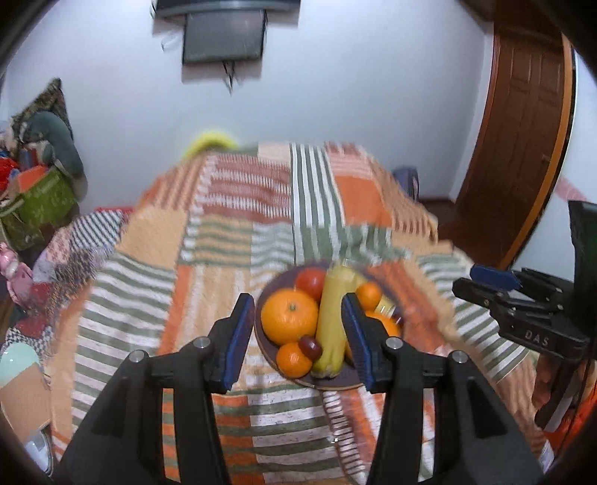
Prompt: camera to the tomato at column 310, row 282 distance pls
Response: ~27.7 cm

Prompt: distance camera the dark round plate at column 328, row 381
Response: ~20.7 cm

Prompt: How far is the surface at column 475, row 241 from where the picture was taken?
Response: ~161.3 cm

Prompt: distance camera the surface at column 224, row 272
Response: ~32.9 cm

Prompt: which one closer to camera, the striped patchwork cloth at column 231, row 231 or the surface at column 373, row 245?
Response: The striped patchwork cloth at column 231, row 231

Prompt: Determine whether the surface at column 239, row 327 is located at a distance greater than 17 cm from the camera.
Response: No

Prompt: How much is the distance from the surface at column 475, row 241 to the tomato at column 310, row 282?
Response: ~206.0 cm

